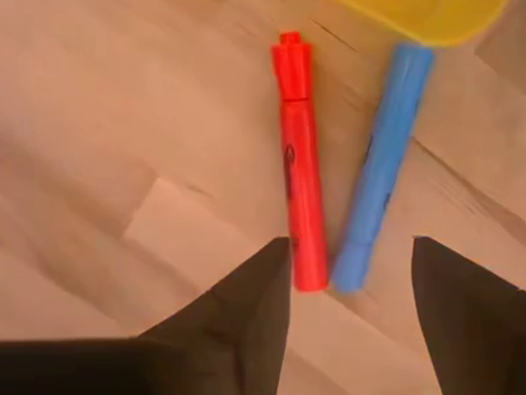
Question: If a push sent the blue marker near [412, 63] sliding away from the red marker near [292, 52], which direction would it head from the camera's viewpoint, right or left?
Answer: Right.

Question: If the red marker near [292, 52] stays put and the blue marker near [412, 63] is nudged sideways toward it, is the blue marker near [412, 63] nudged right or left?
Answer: Left.

